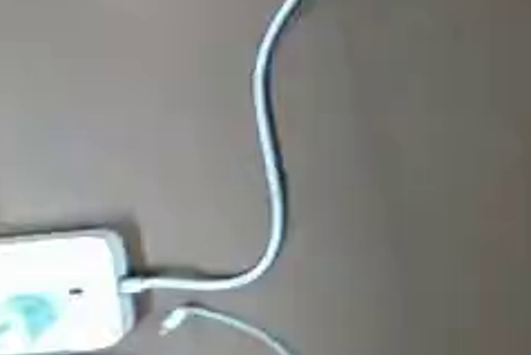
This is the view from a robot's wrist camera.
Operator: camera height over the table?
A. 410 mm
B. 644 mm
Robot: B
